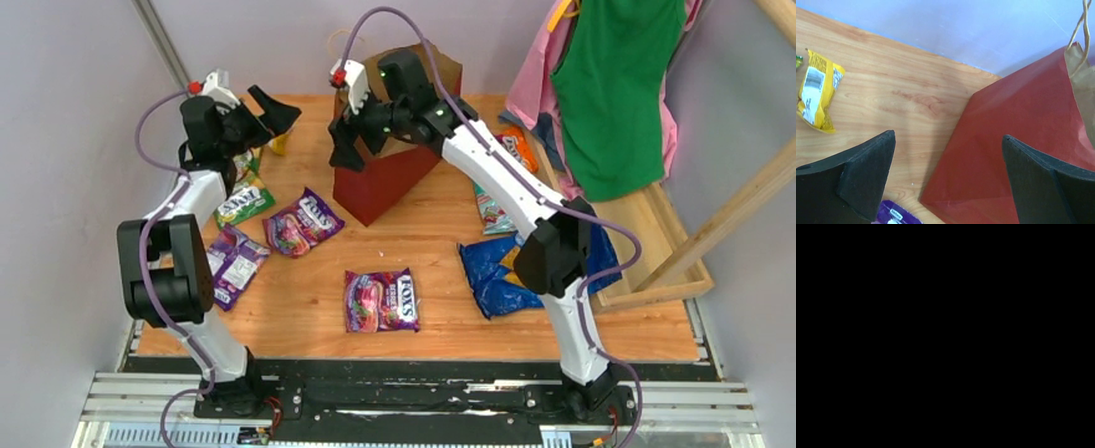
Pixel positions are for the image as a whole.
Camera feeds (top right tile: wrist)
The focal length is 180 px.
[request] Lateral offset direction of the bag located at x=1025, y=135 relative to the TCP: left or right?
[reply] right
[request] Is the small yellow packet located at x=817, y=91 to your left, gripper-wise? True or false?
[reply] true
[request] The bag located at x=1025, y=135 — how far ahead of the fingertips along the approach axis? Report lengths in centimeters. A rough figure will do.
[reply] ~5 centimeters
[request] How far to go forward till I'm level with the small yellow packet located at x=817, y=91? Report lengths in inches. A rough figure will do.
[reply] ~4 inches
